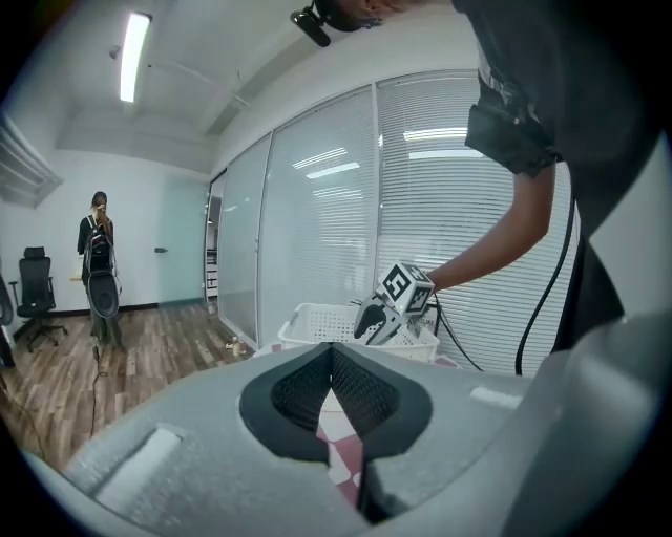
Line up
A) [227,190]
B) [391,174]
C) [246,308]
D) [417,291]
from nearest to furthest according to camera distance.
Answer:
[417,291]
[391,174]
[246,308]
[227,190]

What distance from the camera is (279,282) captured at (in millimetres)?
1296

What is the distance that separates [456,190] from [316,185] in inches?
34.47

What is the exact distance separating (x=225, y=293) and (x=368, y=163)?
7.579 feet

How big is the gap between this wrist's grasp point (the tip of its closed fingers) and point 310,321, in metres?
0.465

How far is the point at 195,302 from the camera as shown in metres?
2.527

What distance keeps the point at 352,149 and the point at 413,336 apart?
1100 millimetres

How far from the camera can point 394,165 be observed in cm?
77.8

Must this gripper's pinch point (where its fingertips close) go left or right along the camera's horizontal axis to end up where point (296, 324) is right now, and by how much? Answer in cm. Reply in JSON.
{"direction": "left", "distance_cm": 12.0}

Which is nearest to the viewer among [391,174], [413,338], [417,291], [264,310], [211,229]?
[417,291]

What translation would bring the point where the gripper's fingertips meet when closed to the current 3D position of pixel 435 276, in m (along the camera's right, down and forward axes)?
(0.214, -0.032, 0.201)

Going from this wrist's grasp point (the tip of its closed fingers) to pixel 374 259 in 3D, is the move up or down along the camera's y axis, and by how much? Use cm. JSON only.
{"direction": "up", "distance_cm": 9.2}

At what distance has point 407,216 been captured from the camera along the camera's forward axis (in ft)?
2.503

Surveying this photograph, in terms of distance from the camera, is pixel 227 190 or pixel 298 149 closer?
pixel 298 149

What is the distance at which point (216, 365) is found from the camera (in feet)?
3.913

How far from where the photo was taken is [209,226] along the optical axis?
8.668ft

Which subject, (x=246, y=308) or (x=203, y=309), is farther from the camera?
(x=203, y=309)

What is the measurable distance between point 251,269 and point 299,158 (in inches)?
45.18

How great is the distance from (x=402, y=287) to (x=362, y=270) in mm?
638

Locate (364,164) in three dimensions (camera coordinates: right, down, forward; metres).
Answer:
(0.192, -0.629, 0.862)

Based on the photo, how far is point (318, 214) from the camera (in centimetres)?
105.6

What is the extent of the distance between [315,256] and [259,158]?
1.381 m

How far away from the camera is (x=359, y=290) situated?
0.909 metres

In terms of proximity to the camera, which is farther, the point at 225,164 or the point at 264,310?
the point at 225,164

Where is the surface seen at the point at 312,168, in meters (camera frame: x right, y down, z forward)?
(-0.160, -0.746, 1.082)

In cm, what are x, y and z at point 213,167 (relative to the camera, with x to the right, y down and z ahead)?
(-233.3, -194.0, 234.4)

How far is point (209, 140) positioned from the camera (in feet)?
7.312
